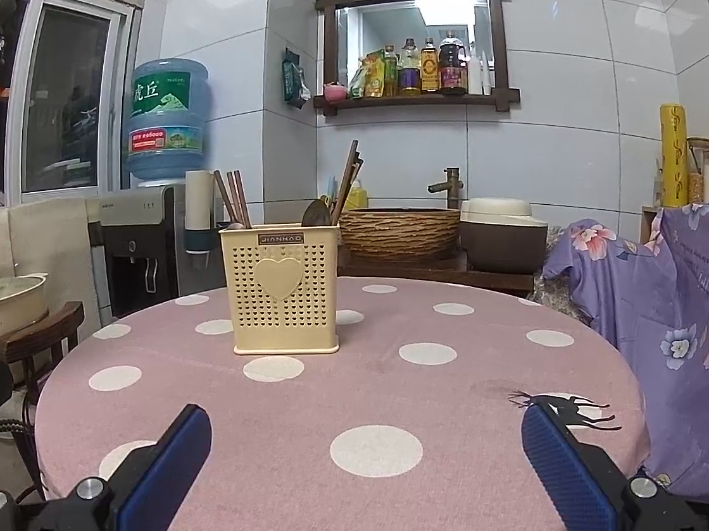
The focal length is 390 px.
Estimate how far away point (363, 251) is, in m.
1.123
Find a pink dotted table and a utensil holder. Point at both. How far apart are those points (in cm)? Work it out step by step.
Pink dotted table: at (429, 393), depth ≈ 37.9 cm
Utensil holder: at (287, 292), depth ≈ 45.6 cm
Offset across the image ≈ 18.8 cm
Depth offset = 45.6 - 37.9 = 7.7 cm
Distance = √(offset across the image² + depth offset²) = √(18.8² + 7.7²) = 20.3 cm
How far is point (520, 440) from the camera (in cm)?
29.0
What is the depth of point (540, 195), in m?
1.297
